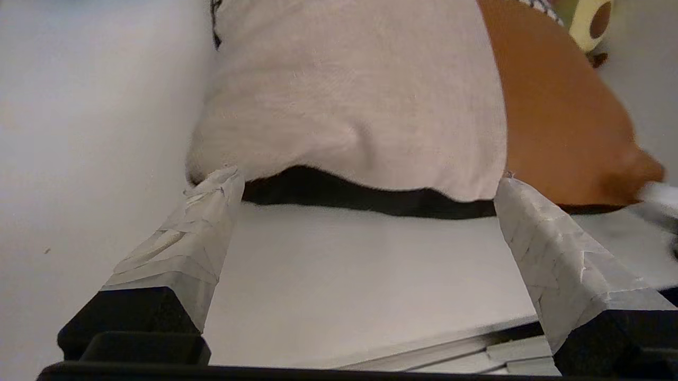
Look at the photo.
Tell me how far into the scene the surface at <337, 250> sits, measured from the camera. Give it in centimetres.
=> 28.9
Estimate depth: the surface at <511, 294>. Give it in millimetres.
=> 318
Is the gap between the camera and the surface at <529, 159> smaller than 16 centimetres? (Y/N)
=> N
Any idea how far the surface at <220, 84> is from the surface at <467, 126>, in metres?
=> 0.177
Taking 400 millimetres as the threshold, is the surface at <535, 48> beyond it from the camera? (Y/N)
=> N
